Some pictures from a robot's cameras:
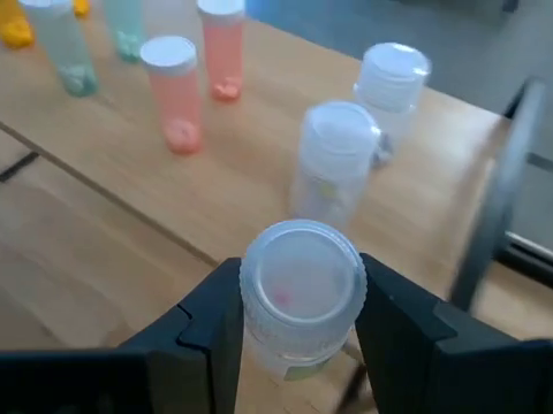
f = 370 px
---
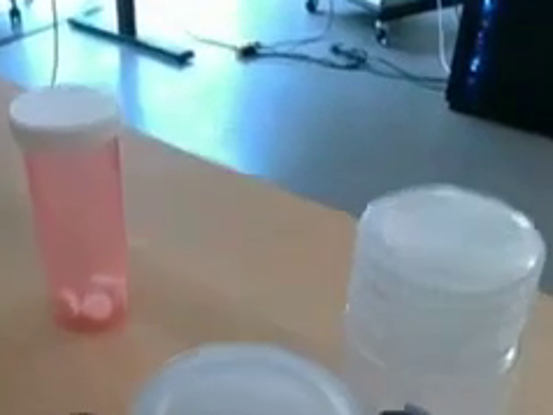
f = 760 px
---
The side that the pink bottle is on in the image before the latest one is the left.
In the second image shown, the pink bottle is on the left.
